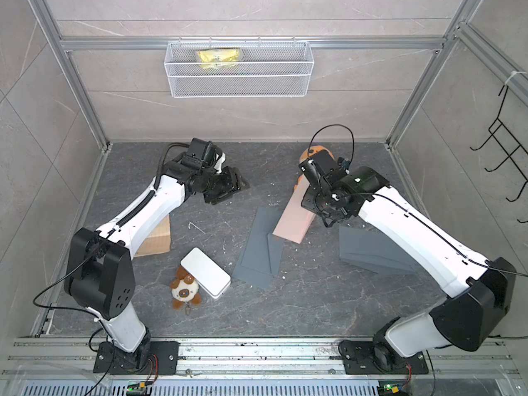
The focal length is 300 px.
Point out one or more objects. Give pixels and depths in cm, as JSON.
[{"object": "white wire mesh basket", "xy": [201, 69], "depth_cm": 90.7}, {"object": "aluminium base rail", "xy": [38, 370], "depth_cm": 73.8}, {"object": "white rectangular box", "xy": [210, 275], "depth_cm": 83.4}, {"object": "brown white dog plush", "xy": [185, 287], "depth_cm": 82.9}, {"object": "yellow packet in basket", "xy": [211, 58], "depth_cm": 85.5}, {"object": "black wire hook rack", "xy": [499, 129], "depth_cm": 77.6}]
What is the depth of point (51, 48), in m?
0.93
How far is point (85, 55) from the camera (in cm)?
98.3
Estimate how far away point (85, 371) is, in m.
0.73
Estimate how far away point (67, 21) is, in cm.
90.6
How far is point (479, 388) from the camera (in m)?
0.71
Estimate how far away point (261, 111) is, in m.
1.16
